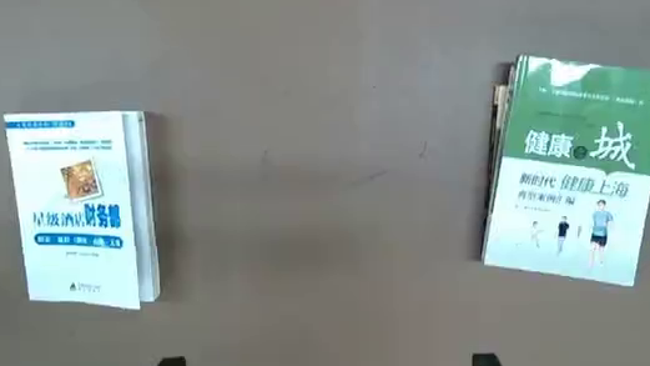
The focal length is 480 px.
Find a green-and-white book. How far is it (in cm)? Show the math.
Position in the image: (579, 166)
Opposite edges: (557, 275), (588, 64)
Span in the image = sqrt((588 - 557)^2 + (275 - 64)^2) = 213 px
Actual span ≈ 23.9 cm
Depth = focal length * actual span / span in the image = 480 * 23.9 / 213 = 53.9 cm
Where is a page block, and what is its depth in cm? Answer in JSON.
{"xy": [144, 205], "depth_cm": 60.2}
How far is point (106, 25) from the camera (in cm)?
58.1
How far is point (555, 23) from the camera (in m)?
0.552
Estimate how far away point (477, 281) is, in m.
0.602
